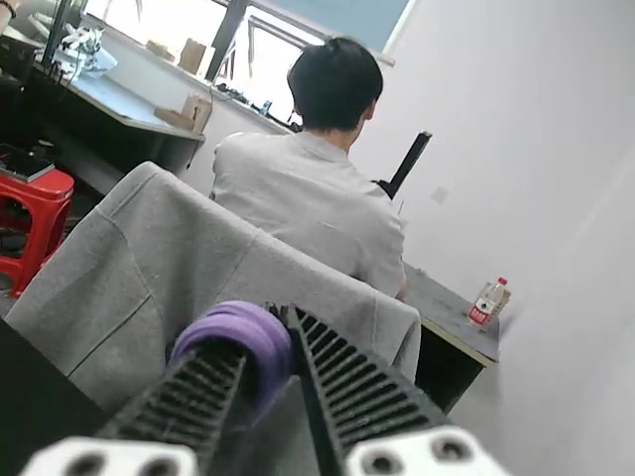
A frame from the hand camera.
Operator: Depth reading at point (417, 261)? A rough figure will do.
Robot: Approximately 7 feet.
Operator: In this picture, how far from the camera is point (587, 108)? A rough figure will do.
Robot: Approximately 6 feet.
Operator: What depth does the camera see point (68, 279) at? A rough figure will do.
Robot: Approximately 2 feet.
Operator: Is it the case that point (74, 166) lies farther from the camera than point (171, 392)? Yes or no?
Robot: Yes.
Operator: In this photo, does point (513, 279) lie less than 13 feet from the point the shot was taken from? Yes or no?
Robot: Yes.
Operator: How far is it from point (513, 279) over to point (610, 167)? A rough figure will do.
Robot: Approximately 2 feet.
